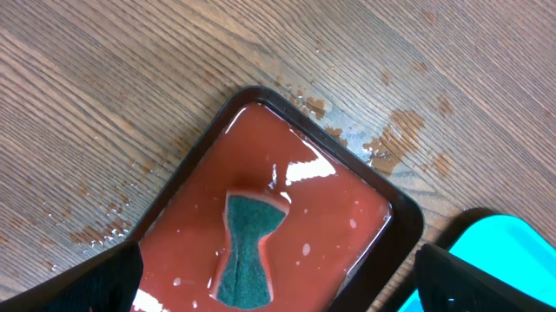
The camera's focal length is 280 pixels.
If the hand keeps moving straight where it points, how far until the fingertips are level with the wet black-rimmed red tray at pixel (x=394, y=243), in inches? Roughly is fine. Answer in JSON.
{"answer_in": 5}
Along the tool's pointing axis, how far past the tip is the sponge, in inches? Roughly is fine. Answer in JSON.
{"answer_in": 4}
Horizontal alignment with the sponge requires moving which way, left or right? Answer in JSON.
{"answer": "left"}
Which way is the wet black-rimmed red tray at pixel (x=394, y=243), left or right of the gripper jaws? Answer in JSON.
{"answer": "right"}
